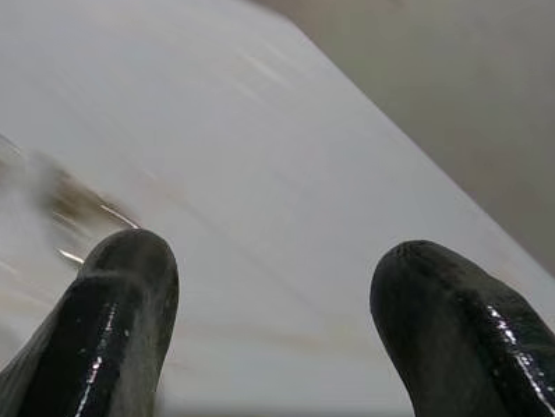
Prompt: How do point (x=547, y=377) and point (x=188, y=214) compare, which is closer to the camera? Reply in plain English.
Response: Of point (x=547, y=377) and point (x=188, y=214), the lower depth value goes to point (x=547, y=377).

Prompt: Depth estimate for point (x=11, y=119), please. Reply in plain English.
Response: Point (x=11, y=119) lies at roughly 26 centimeters from the camera.

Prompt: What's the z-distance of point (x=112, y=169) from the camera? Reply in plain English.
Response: Point (x=112, y=169) has a depth from the camera of 27 centimeters.

